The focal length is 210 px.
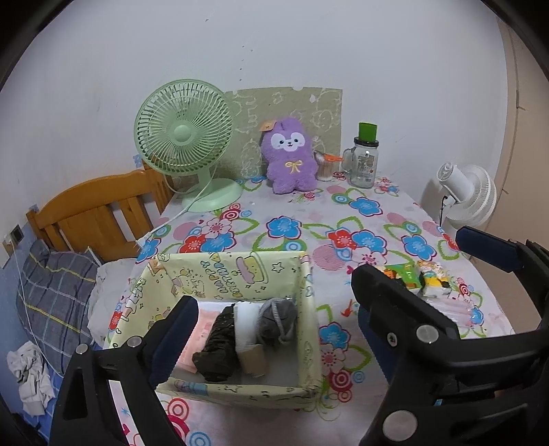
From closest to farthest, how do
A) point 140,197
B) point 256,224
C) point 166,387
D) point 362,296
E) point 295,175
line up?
1. point 362,296
2. point 166,387
3. point 256,224
4. point 295,175
5. point 140,197

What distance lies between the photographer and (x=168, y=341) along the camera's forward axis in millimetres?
76

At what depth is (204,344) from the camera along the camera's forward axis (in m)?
0.226

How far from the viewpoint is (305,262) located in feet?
0.727

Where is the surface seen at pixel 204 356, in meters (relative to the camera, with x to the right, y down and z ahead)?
(-0.075, 0.122, 0.187)

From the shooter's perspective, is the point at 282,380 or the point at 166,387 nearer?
the point at 166,387

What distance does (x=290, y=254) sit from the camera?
0.234 meters

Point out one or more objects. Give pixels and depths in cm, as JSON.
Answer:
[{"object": "pink packet", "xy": [202, 329], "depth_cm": 24.3}, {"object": "yellow fabric bin", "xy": [220, 271], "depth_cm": 24.8}, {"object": "white roll", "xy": [249, 329], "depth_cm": 21.9}]

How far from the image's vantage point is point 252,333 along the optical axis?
0.711ft

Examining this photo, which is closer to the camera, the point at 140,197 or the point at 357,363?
the point at 357,363

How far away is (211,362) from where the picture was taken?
18.3 cm

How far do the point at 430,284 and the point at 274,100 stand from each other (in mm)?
593

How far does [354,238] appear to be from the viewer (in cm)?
39.7

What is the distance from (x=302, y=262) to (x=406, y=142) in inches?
28.46

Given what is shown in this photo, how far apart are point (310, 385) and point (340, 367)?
0.115m

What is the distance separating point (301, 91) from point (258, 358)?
0.648m

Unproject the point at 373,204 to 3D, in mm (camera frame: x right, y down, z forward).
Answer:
(248, -91, 497)

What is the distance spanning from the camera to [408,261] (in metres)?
0.336
